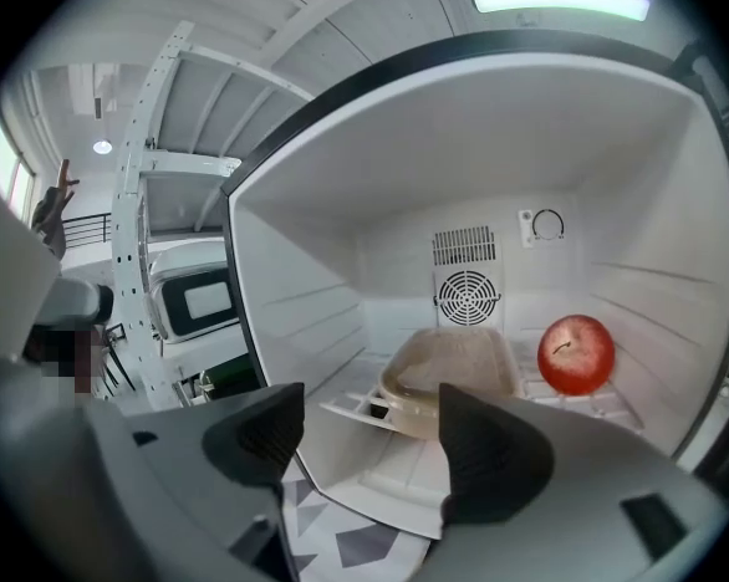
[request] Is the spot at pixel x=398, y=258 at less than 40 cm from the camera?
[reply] yep
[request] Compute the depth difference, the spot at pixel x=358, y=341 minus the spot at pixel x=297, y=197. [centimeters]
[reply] 14.9 cm
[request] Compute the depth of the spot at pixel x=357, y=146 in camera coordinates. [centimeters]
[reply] 10.8 cm
